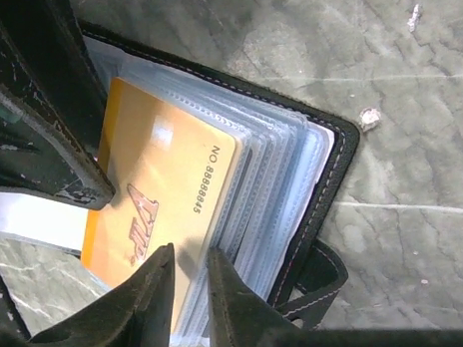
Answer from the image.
Q1. Along the gripper's pointing direction, how far is the fingertip plane from the gold-tan credit card at (167, 157)?
A1. approx. 0.023 m

Q2. Need the left-right offset of the gold-tan credit card at (167, 157) wrt the fingertips.
A2. 0.007 m left

